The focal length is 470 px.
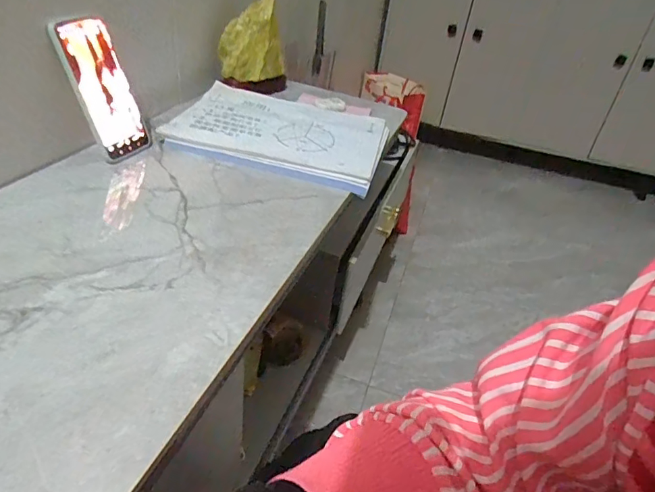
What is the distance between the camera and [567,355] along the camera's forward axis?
275 millimetres

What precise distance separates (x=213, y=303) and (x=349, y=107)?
1.791 feet

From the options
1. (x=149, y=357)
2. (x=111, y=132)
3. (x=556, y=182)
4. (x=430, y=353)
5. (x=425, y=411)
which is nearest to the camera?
(x=425, y=411)

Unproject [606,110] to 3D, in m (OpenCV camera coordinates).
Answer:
(1.063, -0.516, 1.784)

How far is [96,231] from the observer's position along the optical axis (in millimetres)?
468

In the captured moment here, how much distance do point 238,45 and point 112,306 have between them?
22.30 inches

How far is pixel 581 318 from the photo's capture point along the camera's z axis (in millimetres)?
277

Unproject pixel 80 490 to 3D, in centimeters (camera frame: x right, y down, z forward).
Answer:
(-14.2, 14.1, 27.0)

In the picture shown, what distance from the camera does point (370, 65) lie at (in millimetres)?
1848

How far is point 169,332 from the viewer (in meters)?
0.379

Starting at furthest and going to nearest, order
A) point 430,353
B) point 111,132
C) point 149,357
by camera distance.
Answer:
point 430,353
point 111,132
point 149,357

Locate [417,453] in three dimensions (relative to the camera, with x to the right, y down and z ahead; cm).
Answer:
(5.4, 12.4, 28.0)

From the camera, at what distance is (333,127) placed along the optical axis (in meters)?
0.737

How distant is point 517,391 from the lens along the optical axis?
0.283m

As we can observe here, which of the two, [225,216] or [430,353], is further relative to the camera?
[430,353]

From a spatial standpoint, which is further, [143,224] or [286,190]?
[286,190]

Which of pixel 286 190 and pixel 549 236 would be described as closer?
pixel 286 190

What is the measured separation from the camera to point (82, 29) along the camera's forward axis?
538 mm

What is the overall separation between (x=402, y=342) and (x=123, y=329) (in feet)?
2.764

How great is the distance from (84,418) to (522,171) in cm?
226.6

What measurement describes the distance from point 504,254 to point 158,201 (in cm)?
127.0

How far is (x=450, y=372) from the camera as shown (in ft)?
3.501

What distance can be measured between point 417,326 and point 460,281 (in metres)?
0.265
